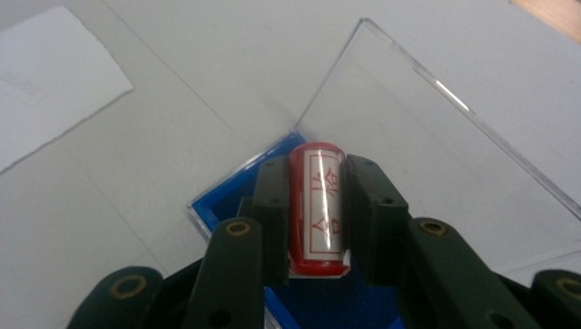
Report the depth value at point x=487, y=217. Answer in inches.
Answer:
~8 inches
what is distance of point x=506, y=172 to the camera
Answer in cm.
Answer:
~23 centimetres
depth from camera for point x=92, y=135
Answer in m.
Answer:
~0.20 metres
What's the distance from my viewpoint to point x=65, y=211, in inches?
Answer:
~7 inches
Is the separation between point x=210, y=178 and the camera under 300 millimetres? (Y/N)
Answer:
Y
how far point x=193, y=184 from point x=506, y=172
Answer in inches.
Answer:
~9 inches
